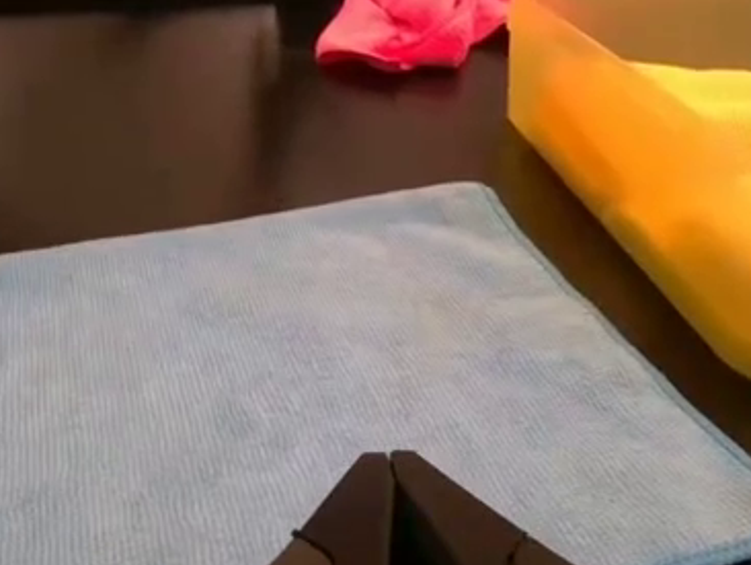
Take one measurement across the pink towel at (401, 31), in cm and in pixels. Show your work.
Real size ≈ 11.8 cm
Edge pixels: (325, 31), (493, 31)
Size in the image = 493 - 325 = 168 px
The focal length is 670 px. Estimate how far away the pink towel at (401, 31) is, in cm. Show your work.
Depth = focal length * real size / size in the image = 670 * 11.8 / 168 = 47.1 cm
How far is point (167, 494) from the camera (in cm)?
19.0
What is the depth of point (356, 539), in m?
0.074
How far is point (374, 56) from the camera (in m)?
0.422
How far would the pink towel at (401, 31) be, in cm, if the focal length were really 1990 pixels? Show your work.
Depth = focal length * real size / size in the image = 1990 * 11.8 / 168 = 139.8 cm
